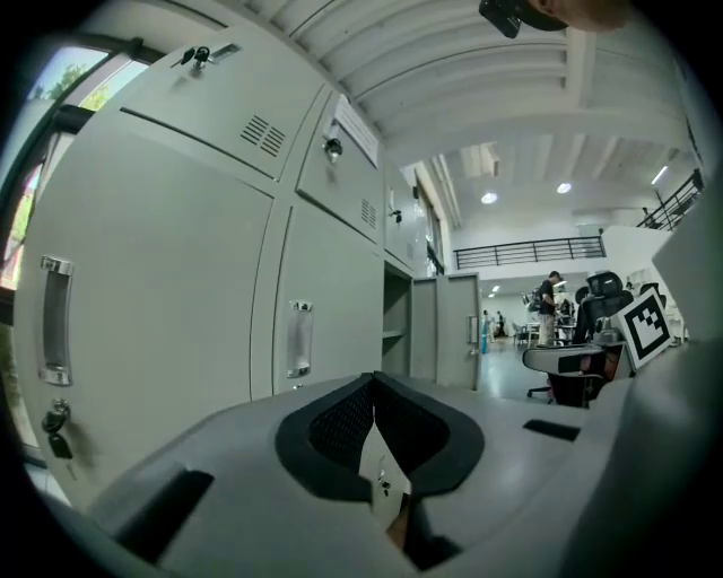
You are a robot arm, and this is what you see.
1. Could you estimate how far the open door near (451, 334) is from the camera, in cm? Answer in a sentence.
The distance from the camera to the open door near (451, 334) is 55.4 centimetres.
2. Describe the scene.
A wide fisheye view shows a row of pale grey metal cabinets with handles and keys on the left. To the right is a bright, open room with office chairs, a person standing in the background and a railed upper level. A black-and-white square marker is visible on the right, and gripper jaws are in the foreground.
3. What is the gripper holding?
Nothing that can be seen
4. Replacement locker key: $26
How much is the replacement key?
The replacement locker key costs $26.
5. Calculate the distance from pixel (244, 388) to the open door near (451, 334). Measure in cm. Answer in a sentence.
The straight-line distance between pixel (244, 388) and the open door near (451, 334) is 59.3 centimetres.
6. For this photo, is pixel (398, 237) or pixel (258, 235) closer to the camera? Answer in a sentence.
In the depth comparison of pixel (398, 237) and pixel (258, 235), the closer one is pixel (258, 235).
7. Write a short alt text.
Fisheye view from a gripper facing grey metal lockers in a bright indoor workspace.
